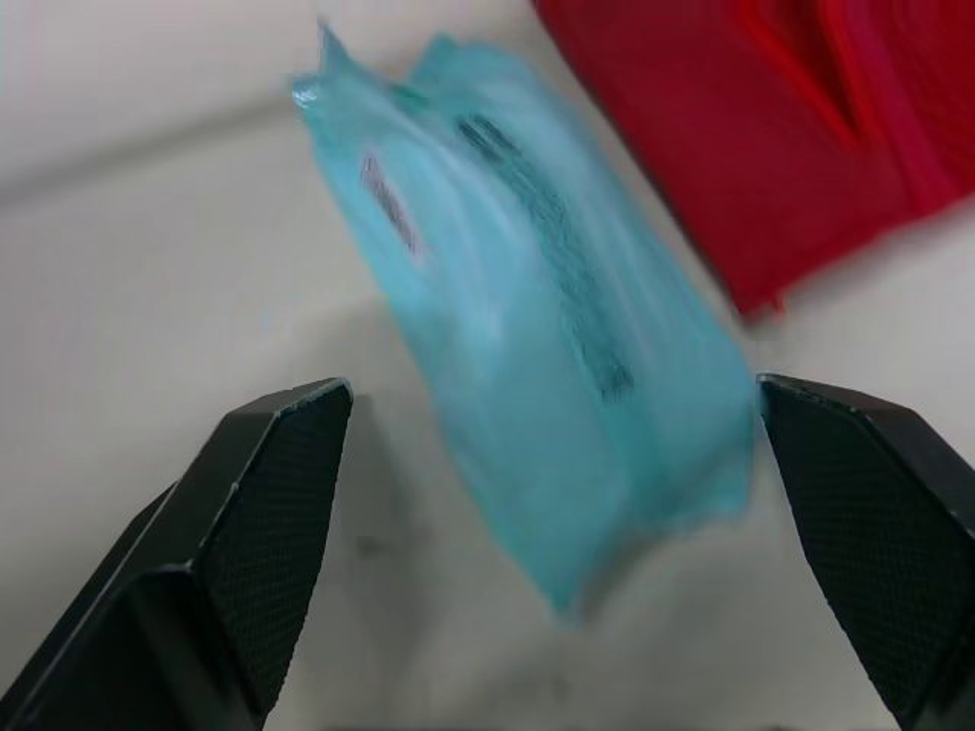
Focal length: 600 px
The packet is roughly 4.5 centimeters across.
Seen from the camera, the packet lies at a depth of 8.9 centimeters.
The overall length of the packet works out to 9.2 centimeters.
